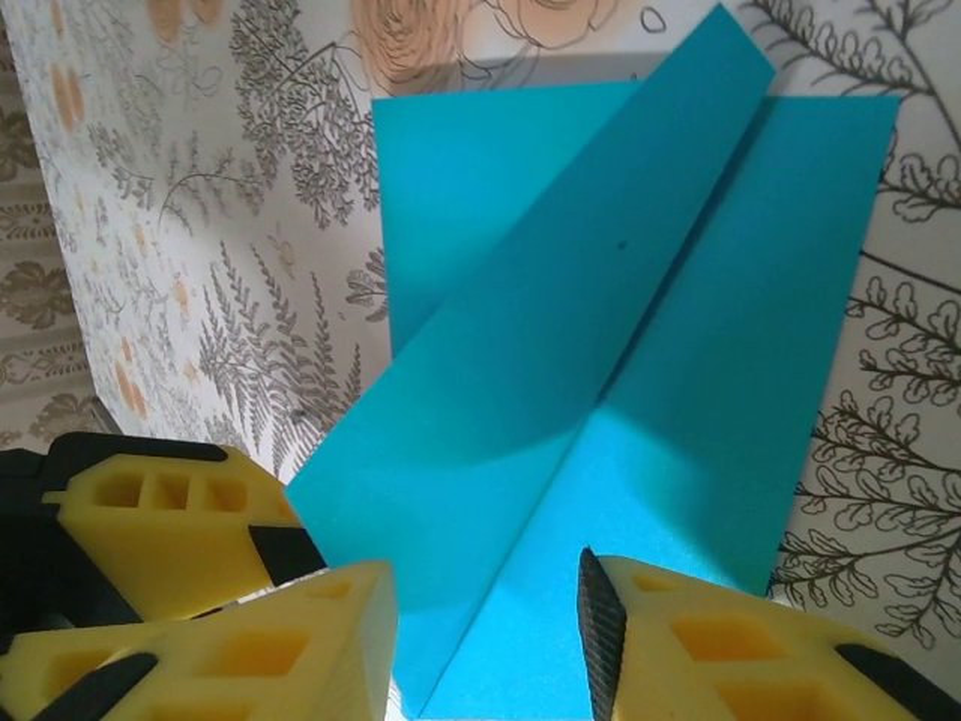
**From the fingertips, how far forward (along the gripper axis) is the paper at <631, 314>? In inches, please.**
About 0.8 inches

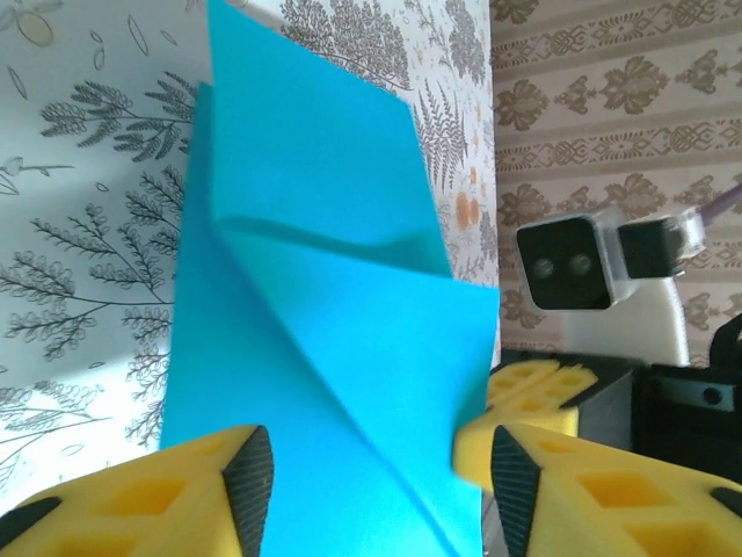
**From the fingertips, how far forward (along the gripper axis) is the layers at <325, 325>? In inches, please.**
About 1.5 inches

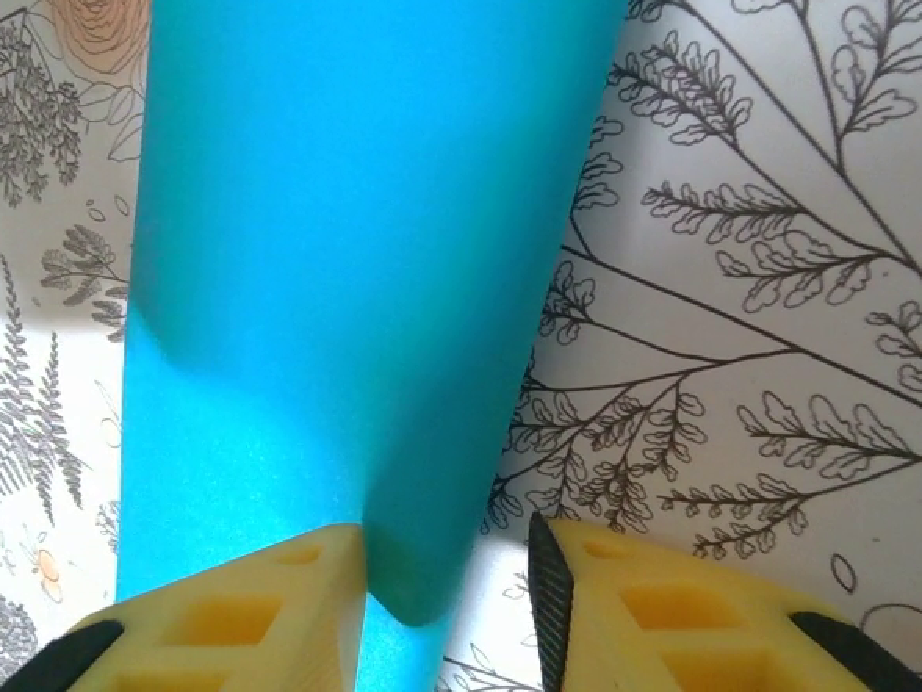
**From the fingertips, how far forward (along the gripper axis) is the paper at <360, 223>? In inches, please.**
About 0.5 inches

